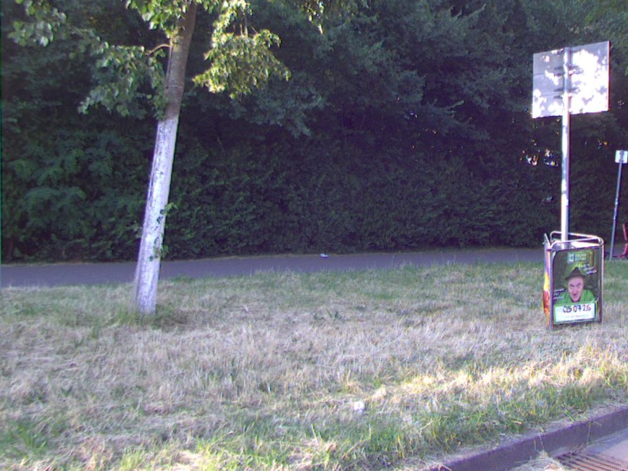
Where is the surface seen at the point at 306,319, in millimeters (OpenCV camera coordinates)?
(-74, 933, 8440)

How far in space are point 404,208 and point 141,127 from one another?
7.77m

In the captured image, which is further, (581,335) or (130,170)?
(130,170)

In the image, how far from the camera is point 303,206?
18.8m

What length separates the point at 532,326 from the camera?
796 centimetres

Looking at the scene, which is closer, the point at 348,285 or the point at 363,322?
the point at 363,322

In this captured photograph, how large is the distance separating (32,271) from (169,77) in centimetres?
716

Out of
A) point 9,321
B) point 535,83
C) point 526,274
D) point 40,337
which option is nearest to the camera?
point 40,337

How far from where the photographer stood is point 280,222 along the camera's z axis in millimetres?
18528

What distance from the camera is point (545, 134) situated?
23745mm

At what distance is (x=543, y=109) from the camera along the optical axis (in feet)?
27.6

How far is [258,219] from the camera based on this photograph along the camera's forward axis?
18334mm

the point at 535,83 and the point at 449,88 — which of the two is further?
the point at 449,88

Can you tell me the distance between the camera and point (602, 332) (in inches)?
303

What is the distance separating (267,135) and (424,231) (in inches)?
221

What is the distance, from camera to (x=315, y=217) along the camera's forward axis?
19080 mm

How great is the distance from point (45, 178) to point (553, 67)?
10.4 m

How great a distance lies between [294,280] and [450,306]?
325 centimetres

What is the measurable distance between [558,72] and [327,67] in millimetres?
10491

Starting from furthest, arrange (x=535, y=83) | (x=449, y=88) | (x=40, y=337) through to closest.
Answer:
(x=449, y=88), (x=535, y=83), (x=40, y=337)

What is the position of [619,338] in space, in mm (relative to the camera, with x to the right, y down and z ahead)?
(3211, 1040, 7286)

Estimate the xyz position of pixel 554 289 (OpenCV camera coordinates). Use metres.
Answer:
(2.70, 0.58, 7.84)

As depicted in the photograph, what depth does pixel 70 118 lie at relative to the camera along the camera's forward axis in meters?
15.6
